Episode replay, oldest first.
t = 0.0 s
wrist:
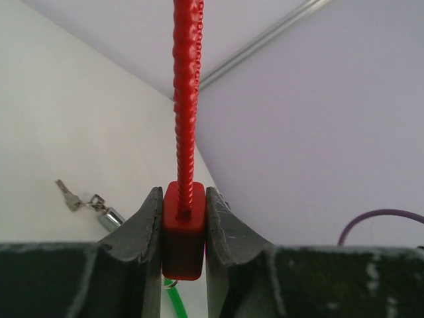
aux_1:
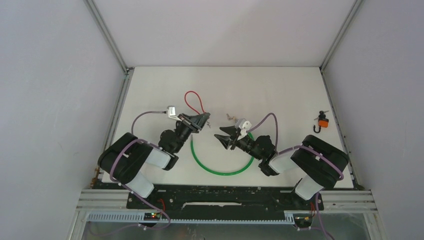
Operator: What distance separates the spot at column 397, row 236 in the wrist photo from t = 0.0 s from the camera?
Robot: roughly 68.9 centimetres
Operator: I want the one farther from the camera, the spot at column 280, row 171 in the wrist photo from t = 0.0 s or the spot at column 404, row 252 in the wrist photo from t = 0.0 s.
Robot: the spot at column 280, row 171 in the wrist photo from t = 0.0 s
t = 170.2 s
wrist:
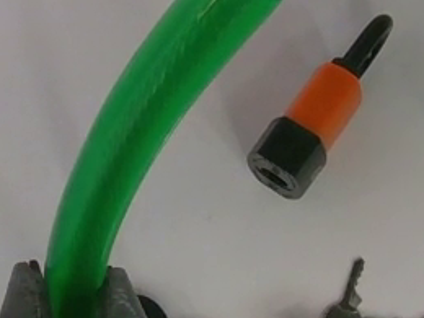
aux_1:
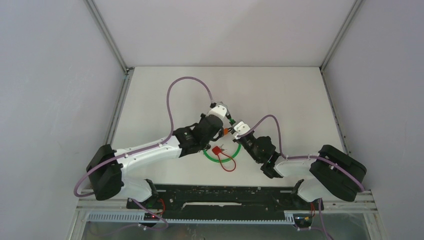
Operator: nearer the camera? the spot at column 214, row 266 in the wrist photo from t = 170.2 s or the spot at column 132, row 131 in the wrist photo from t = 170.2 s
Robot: the spot at column 132, row 131 in the wrist photo from t = 170.2 s
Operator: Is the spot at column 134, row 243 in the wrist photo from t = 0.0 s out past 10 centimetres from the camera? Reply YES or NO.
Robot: NO
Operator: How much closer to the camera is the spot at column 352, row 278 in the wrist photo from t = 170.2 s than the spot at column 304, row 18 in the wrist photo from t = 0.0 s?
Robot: 55.0 centimetres
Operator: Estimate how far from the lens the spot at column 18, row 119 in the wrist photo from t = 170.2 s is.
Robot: roughly 30.6 centimetres
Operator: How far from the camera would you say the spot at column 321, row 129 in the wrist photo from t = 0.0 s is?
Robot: roughly 77.9 centimetres
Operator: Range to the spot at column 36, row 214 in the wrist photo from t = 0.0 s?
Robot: roughly 26.3 centimetres
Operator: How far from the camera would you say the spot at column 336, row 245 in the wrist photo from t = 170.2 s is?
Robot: roughly 28.3 centimetres
